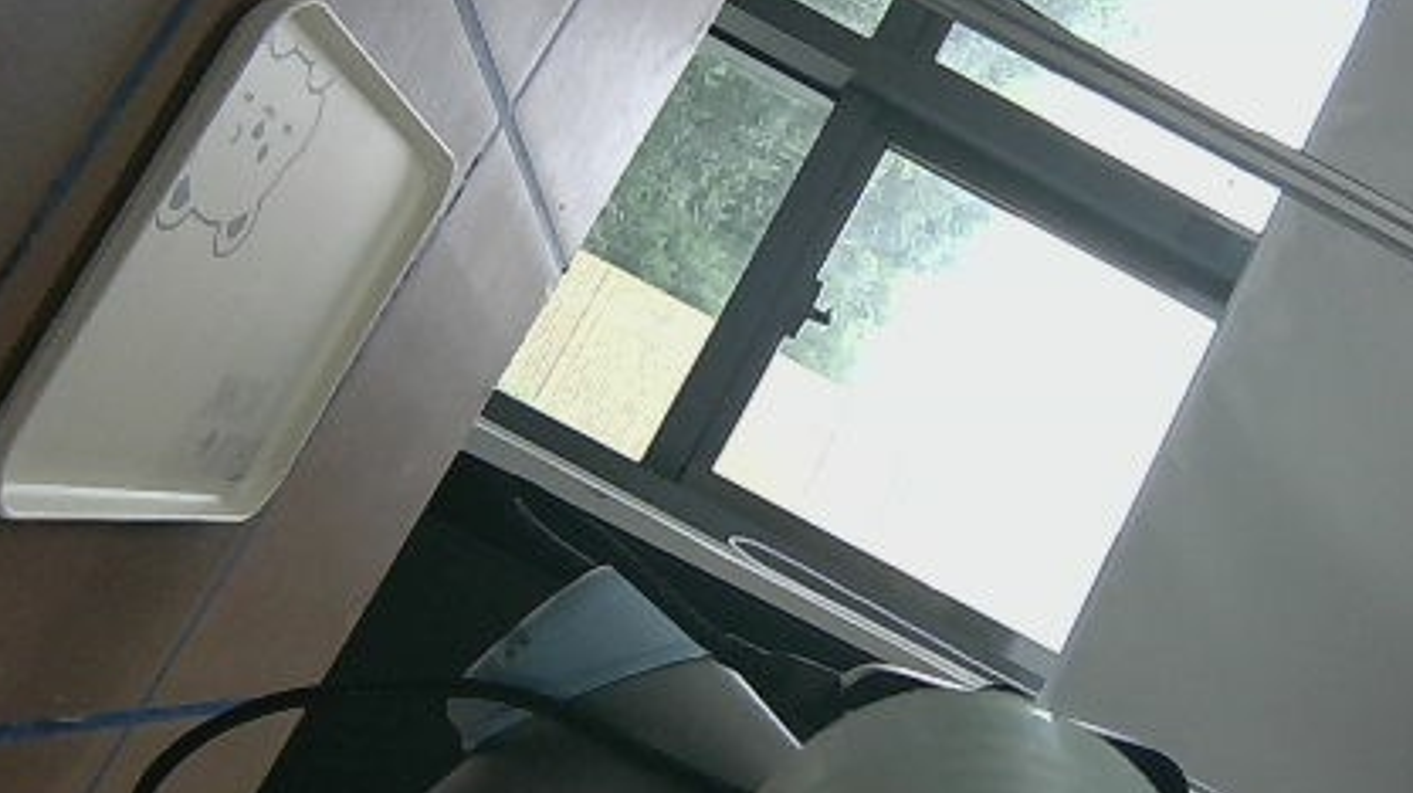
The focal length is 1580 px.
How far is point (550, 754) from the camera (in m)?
0.490
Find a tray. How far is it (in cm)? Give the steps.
Position in the image: (181, 377)
Edges: (95, 517), (374, 64)
Apparent size = √((374 − 95)² + (517 − 64)²) = 532 px
Real size ≈ 22.5 cm
Distance from the camera = focal length × real size ÷ apparent size = 1580 × 22.5 ÷ 532 = 66.8 cm
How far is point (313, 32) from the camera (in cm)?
62.8
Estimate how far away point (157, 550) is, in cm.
76.3
